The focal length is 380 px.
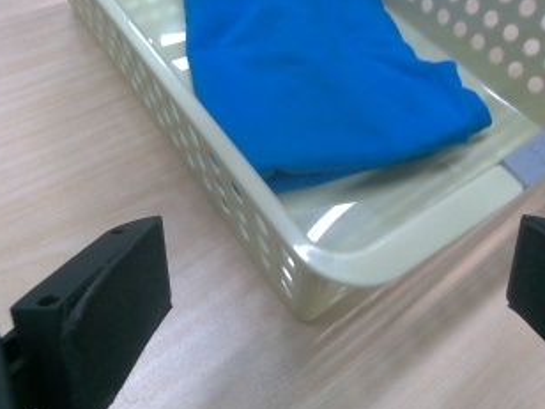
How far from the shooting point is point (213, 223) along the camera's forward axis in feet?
0.605

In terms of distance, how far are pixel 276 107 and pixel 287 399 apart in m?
0.137

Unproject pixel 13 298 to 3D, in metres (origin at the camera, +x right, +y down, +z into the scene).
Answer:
(-0.106, 0.039, 0.163)

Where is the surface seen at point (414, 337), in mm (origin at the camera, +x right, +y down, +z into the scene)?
(61, 57, 159)

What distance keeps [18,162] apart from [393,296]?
7.62 inches

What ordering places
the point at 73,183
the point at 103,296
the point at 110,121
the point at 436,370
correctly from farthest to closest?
the point at 110,121 → the point at 73,183 → the point at 436,370 → the point at 103,296

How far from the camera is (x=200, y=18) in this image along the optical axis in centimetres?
24.4

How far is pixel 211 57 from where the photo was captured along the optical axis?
233 millimetres

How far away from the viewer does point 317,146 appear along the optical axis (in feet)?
0.603

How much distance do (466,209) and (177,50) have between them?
20.9 centimetres

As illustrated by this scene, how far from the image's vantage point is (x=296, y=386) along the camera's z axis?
0.148 metres

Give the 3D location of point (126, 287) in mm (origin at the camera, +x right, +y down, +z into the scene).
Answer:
(-28, 16, 76)

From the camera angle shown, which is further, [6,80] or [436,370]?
[6,80]

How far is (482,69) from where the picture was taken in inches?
9.47

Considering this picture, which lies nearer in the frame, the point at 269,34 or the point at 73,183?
the point at 73,183

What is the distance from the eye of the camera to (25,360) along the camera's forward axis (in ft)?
0.201

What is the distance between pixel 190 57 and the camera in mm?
231

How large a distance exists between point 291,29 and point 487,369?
0.199 m

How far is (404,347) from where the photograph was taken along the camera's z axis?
15.7 cm

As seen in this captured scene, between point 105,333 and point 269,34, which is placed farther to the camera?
point 269,34

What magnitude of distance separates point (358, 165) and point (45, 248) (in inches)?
5.77

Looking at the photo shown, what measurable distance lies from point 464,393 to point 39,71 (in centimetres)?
27.6

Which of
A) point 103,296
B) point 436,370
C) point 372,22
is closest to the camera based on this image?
point 103,296
